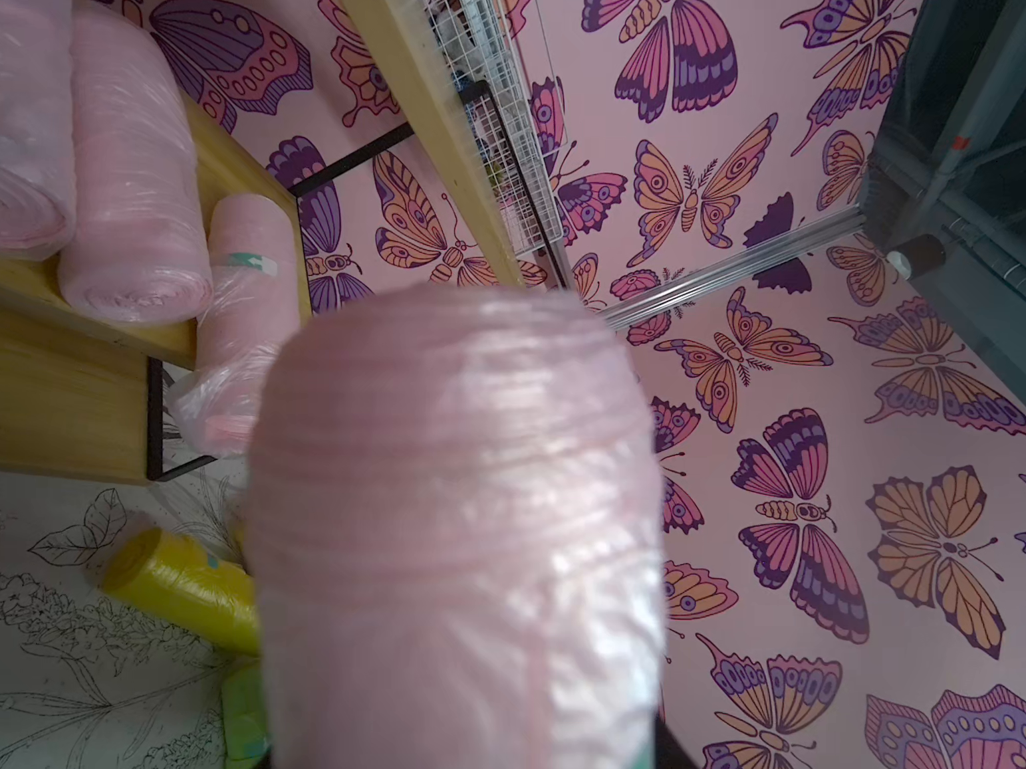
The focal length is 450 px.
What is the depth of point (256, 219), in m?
0.27
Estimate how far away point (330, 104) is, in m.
0.54
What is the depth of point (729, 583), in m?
0.68
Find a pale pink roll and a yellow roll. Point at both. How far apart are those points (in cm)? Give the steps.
Pale pink roll: at (133, 260), depth ≈ 18.0 cm
Yellow roll: at (164, 576), depth ≈ 32.0 cm
Gap across the image ≈ 19.6 cm
Depth gap = 32.0 - 18.0 = 14.0 cm
Total distance = sqrt(gap across the image^2 + depth gap^2) = sqrt(19.6^2 + 14.0^2) = 24.1 cm
